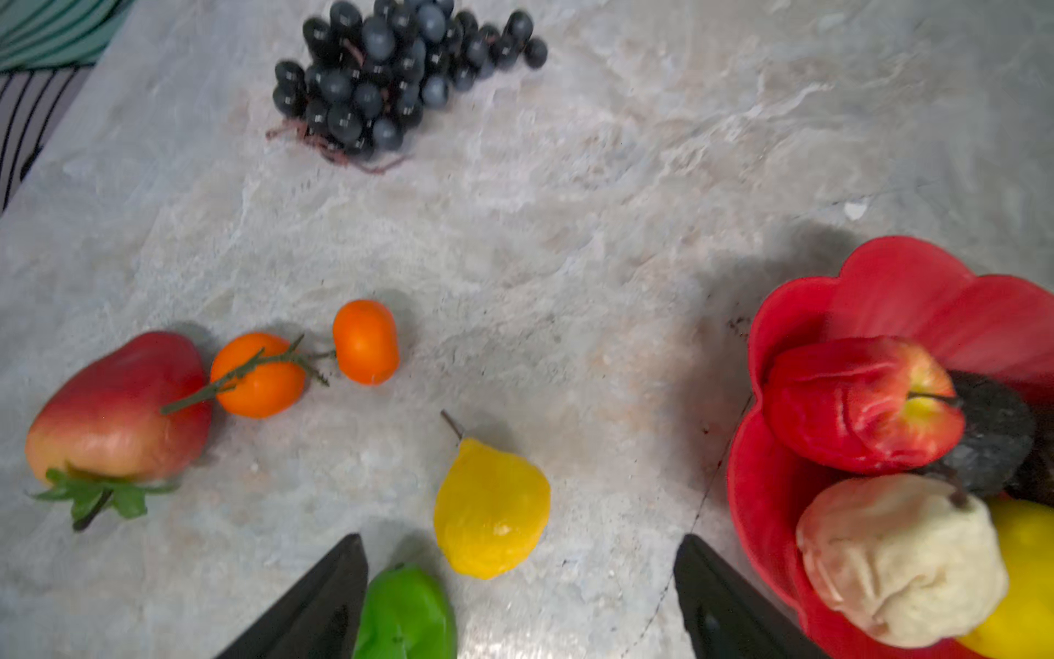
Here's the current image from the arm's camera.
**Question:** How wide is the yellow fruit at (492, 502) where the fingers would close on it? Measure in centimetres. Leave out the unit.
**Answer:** 5

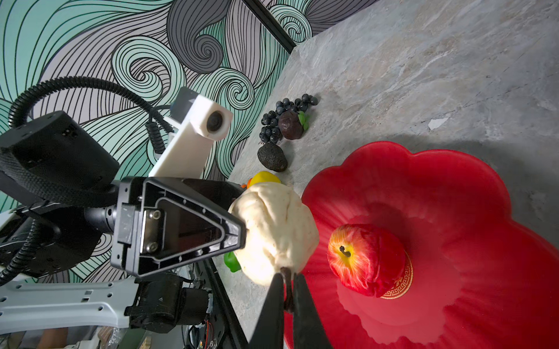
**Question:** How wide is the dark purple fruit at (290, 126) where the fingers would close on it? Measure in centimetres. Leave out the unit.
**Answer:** 5

